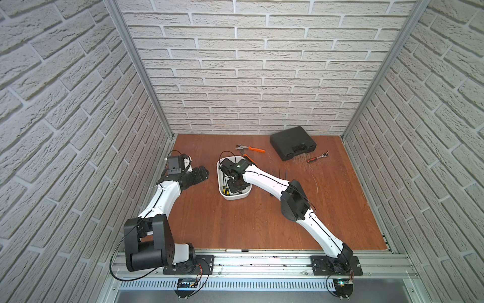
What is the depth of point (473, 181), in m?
0.54
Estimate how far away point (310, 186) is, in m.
0.99
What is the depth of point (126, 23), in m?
0.77
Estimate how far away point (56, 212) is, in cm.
52.2
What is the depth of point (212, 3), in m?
0.71
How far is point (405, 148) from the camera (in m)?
0.78
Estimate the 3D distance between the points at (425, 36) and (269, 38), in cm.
60.3
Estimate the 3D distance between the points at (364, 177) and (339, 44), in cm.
72.7
